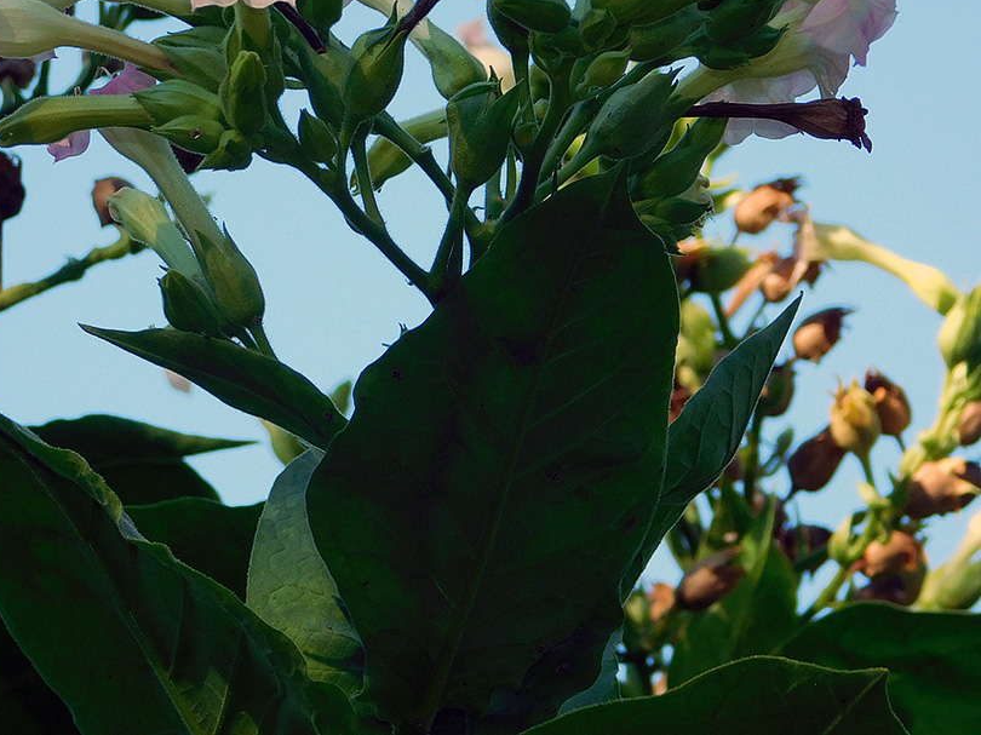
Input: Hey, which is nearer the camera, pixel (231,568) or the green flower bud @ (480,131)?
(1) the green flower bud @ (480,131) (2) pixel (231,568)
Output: (1)
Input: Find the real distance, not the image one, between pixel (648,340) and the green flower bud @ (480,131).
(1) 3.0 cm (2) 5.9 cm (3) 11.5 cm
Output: (2)
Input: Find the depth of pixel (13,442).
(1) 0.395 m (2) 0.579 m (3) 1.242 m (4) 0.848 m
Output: (1)
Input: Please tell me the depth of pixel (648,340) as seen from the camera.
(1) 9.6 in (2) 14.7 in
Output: (2)
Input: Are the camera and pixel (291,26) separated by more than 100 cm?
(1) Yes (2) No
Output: (2)
